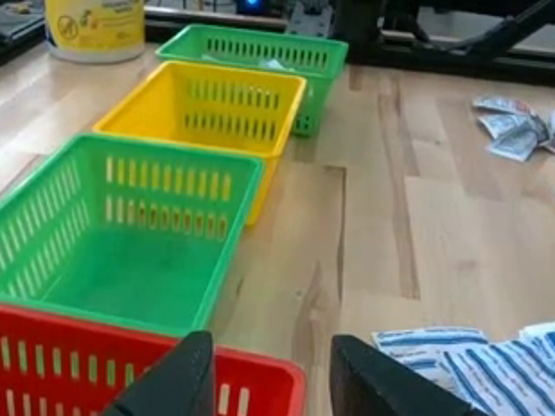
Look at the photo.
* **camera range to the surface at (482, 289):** 36.7 centimeters
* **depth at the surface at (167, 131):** 47.6 centimeters
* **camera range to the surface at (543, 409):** 26.7 centimeters
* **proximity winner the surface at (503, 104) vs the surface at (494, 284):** The surface at (494, 284)
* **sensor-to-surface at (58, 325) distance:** 21.0 centimeters
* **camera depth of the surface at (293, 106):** 42.5 centimeters
